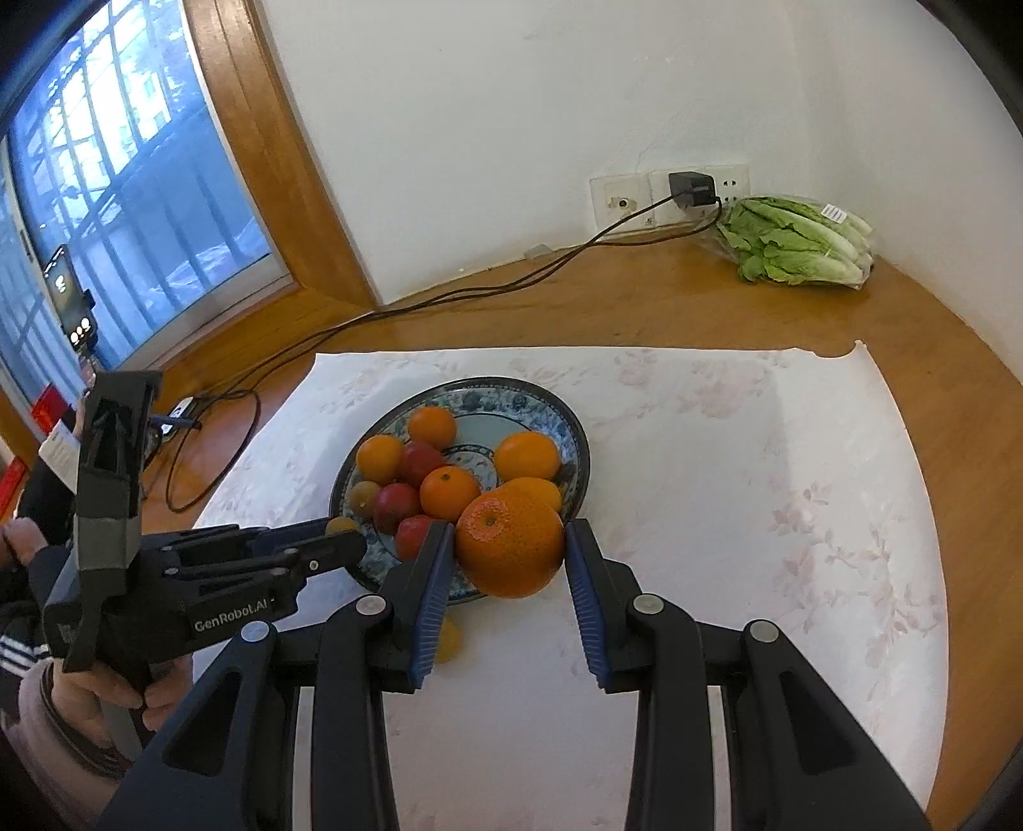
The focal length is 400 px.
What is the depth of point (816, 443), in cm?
20.1
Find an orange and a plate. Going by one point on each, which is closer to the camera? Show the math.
Orange: at (510, 544), depth ≈ 10.8 cm
Plate: at (570, 416), depth ≈ 25.1 cm
Depths: 10.8 < 25.1
Answer: orange
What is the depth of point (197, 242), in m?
0.58
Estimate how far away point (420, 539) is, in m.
0.20
